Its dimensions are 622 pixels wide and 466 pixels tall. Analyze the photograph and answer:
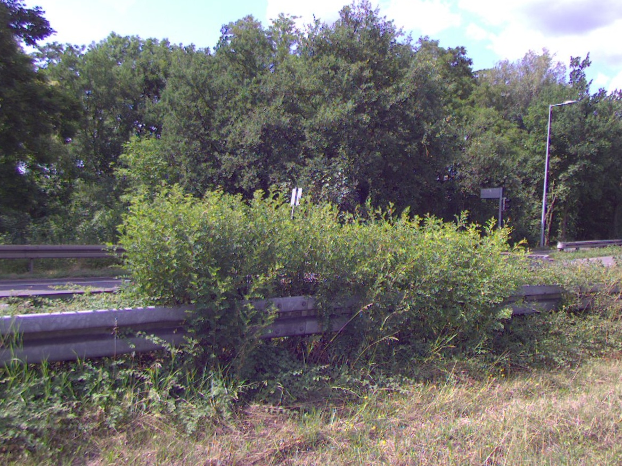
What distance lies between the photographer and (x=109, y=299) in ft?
11.7

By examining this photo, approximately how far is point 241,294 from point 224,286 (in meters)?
0.13

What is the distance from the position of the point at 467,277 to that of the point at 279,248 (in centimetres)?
176

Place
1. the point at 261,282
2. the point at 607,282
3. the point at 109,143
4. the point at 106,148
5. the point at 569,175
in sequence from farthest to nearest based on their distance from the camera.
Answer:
the point at 106,148 > the point at 109,143 > the point at 569,175 > the point at 607,282 > the point at 261,282

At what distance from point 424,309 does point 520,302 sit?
4.73 ft

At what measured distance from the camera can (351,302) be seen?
14.4 ft

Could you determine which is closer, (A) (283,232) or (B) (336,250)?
(A) (283,232)

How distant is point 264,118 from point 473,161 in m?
13.4

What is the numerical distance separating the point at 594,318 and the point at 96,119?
40.0 m

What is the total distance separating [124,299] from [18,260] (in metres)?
11.7

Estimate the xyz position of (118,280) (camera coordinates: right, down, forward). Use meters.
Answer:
(-1.41, 0.33, 3.79)

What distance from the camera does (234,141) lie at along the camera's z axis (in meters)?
24.1

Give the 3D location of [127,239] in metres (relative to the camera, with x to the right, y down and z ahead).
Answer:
(-1.23, 0.04, 3.48)

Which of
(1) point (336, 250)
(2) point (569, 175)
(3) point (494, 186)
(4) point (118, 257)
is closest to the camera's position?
(4) point (118, 257)

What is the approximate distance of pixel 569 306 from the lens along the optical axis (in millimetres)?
5933

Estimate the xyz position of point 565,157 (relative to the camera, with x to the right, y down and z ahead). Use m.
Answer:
(16.68, -4.78, 34.87)

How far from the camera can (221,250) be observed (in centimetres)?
369

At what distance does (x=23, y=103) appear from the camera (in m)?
13.3

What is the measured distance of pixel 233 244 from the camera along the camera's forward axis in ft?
12.5

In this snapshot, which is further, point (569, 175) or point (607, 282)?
point (569, 175)

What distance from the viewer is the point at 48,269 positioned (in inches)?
505

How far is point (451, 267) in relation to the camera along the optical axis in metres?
4.52
